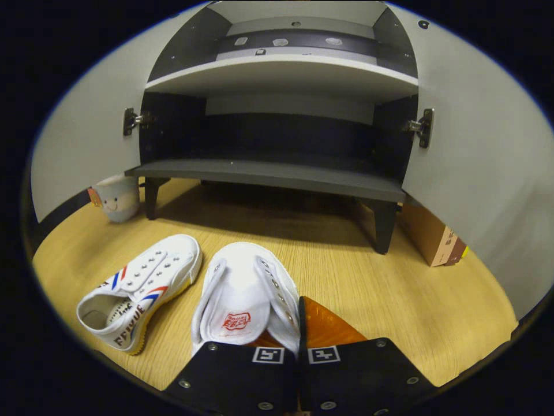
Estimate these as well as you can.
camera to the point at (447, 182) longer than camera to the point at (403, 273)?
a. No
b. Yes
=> a
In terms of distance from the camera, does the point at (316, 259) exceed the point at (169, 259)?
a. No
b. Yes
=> b
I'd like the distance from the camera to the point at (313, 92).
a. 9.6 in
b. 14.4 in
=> b
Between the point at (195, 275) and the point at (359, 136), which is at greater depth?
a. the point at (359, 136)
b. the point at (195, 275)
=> a
